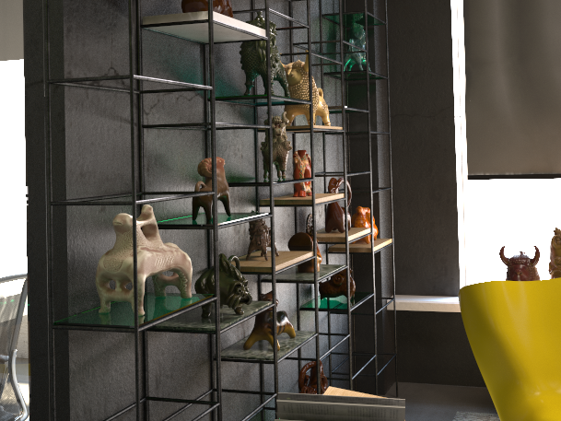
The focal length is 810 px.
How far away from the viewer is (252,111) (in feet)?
11.9

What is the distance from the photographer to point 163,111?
2.88 m

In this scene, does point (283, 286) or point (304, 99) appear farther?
point (283, 286)

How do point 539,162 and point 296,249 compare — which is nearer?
point 296,249

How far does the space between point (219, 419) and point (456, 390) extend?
2.83m

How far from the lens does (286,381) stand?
4.03 meters

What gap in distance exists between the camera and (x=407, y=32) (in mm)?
5184

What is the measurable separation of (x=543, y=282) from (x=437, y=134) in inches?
62.1

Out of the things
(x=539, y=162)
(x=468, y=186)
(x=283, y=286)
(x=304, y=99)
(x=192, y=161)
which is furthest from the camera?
(x=468, y=186)

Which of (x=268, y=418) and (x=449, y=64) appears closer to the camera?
(x=268, y=418)

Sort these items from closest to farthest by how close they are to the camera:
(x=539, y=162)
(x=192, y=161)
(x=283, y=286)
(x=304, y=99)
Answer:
(x=192, y=161)
(x=304, y=99)
(x=283, y=286)
(x=539, y=162)

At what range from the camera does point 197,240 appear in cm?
313

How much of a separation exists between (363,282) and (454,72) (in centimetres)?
146

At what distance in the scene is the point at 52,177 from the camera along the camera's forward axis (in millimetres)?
2375

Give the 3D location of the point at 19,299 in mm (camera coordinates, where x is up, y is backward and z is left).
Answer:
(-238, -2290, 706)

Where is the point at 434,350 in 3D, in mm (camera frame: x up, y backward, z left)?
(-891, -5293, -987)

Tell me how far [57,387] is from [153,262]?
439 millimetres

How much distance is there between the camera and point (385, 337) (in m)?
5.15

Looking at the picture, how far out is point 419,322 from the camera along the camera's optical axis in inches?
209

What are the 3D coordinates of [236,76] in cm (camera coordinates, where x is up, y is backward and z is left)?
(57, -346, 19)

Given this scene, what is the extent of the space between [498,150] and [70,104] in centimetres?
332

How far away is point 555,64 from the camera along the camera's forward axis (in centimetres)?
485

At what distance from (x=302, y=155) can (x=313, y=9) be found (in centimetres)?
104
